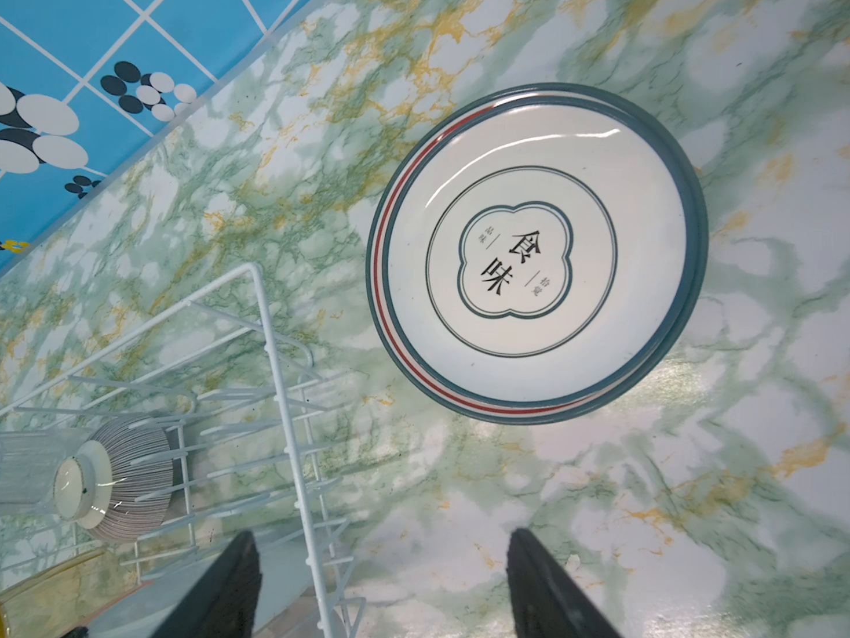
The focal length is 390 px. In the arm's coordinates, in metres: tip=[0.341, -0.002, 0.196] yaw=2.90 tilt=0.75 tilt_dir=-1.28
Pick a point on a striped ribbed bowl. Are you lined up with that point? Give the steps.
Striped ribbed bowl: at (137, 472)
Spot straight below the gripper: (497, 451)
Error right in the image: about -0.302 m
Error up in the image: about -0.026 m
Image right, in the arm's axes = (cos(yaw), sin(yaw)) = (cos(2.90), sin(2.90)) = (-0.971, 0.239)
Image up, in the arm's axes = (-sin(yaw), cos(yaw)) = (-0.239, -0.971)
Move = error right * image right + error up * image up = -0.302 * (-0.971, 0.239) + (-0.026) * (-0.239, -0.971) = (0.299, -0.047) m
Target = tip + move = (0.341, -0.002) + (0.299, -0.047) = (0.640, -0.049) m
Length of the move = sqrt(0.299^2 + (-0.047)^2) = 0.303 m
Lined up (within 0.02 m)? 0.303 >= 0.02, so no
